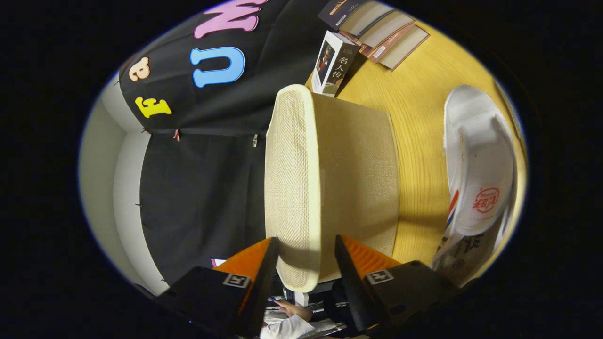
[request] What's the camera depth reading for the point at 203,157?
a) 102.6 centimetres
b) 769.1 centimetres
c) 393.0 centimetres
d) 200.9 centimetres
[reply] a
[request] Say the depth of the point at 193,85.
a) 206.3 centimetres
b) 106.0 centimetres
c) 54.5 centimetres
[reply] c
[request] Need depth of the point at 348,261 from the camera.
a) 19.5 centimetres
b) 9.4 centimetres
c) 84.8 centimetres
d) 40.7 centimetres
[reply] b
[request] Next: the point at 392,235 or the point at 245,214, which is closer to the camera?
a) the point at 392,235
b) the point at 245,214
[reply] a
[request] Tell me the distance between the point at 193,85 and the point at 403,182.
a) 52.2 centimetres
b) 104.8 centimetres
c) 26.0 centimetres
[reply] b
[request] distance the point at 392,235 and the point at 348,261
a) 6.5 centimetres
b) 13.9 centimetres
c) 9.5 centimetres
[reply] b
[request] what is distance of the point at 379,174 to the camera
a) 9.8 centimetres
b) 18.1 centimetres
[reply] b
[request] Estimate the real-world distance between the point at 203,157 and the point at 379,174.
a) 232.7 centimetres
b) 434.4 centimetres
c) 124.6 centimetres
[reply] c
